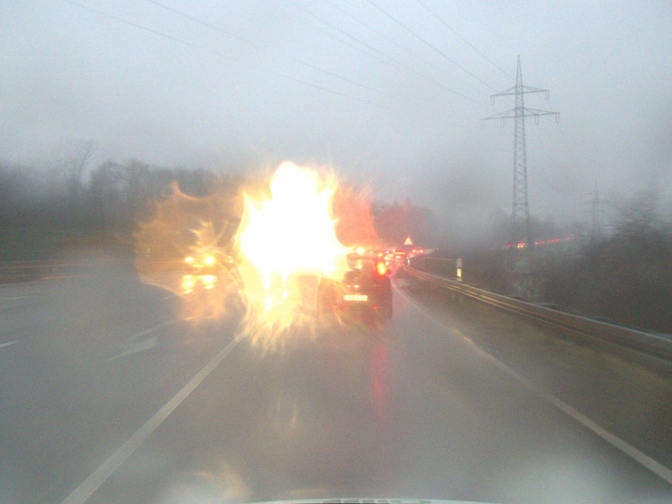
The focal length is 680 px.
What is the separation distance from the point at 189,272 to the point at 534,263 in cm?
2098

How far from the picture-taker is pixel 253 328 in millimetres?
12683

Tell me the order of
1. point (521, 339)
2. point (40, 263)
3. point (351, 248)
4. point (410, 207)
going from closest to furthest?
point (521, 339), point (351, 248), point (40, 263), point (410, 207)

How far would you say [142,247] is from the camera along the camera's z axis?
126 feet

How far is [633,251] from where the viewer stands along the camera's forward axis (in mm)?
15796

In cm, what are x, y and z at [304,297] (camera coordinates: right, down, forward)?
(-64, 87, 1373)

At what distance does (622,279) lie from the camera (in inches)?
627

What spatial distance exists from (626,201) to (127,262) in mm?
26358

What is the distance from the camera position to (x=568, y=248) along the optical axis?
2226 centimetres

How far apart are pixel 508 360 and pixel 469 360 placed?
27.1ft

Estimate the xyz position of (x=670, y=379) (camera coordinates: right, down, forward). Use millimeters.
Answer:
(3657, 1328, 7388)

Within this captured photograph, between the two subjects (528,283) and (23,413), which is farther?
(528,283)

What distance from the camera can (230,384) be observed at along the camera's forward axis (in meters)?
7.39

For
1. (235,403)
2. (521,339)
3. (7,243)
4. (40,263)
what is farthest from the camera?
(40,263)

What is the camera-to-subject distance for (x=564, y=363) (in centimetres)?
893

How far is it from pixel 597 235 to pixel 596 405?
551 inches

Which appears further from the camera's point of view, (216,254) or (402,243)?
(402,243)

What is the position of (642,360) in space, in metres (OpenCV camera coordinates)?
(3.73, 1.27, 8.24)

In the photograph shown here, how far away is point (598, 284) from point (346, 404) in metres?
12.5

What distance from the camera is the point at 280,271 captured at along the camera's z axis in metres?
50.7

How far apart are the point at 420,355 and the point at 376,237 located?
51.1 meters

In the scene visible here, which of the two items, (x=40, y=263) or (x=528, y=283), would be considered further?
(x=40, y=263)

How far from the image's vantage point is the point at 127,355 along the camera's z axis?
9.58 meters
